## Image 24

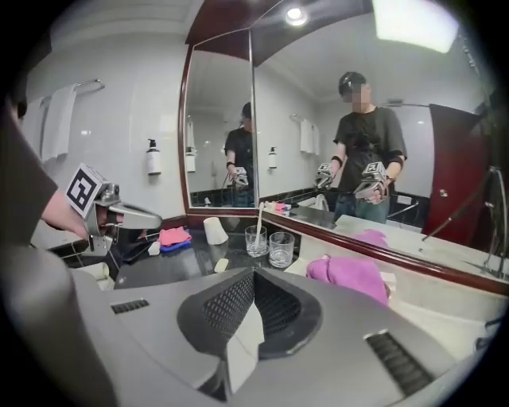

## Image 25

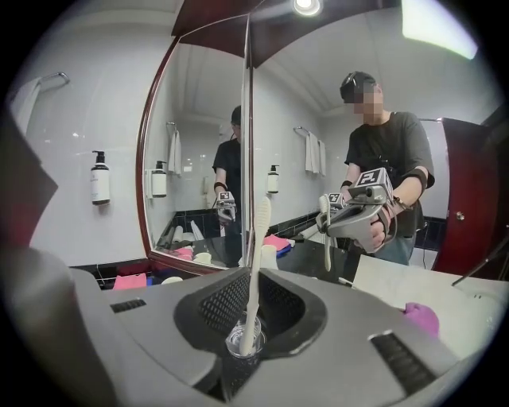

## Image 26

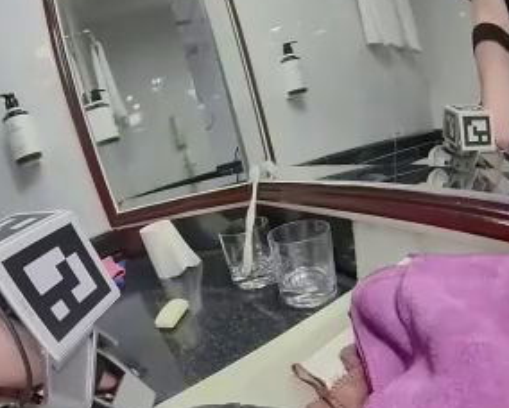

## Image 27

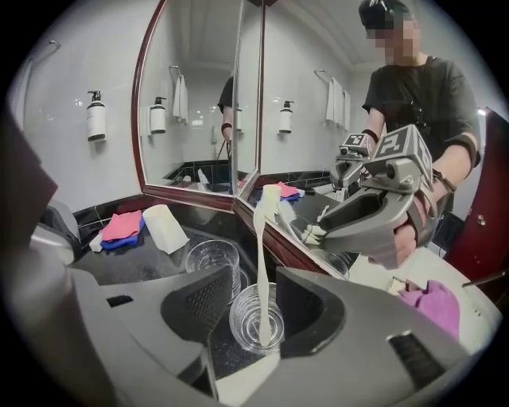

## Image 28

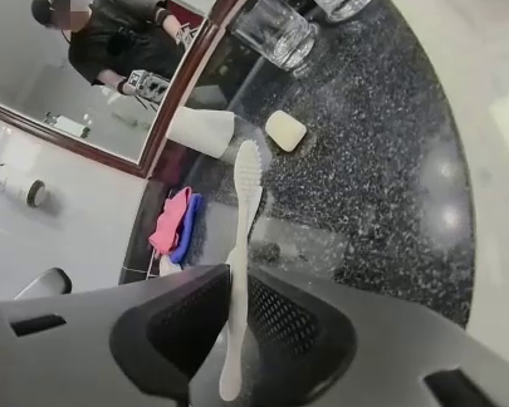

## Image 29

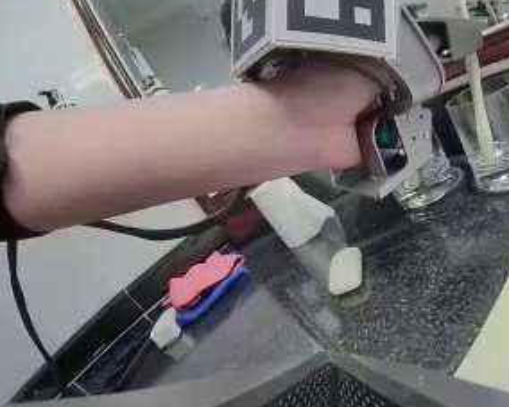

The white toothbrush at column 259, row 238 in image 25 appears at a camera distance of twelve centimetres.
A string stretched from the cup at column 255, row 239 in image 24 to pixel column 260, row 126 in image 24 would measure eighty-two centimetres.
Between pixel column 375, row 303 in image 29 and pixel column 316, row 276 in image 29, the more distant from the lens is pixel column 316, row 276 in image 29.
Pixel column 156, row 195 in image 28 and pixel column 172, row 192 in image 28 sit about four centimetres from each other.
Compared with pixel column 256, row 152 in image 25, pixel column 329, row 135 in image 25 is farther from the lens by sixty centimetres.
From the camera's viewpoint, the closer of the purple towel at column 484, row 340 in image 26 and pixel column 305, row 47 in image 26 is the purple towel at column 484, row 340 in image 26.
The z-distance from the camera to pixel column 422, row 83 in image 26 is one hundred thirty-four centimetres.
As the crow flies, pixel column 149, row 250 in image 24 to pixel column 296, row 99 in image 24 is one hundred seventy-four centimetres.
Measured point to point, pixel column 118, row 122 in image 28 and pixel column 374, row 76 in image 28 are one hundred seventy-two centimetres apart.
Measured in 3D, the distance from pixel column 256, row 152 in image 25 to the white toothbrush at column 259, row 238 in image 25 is sixty-two centimetres.
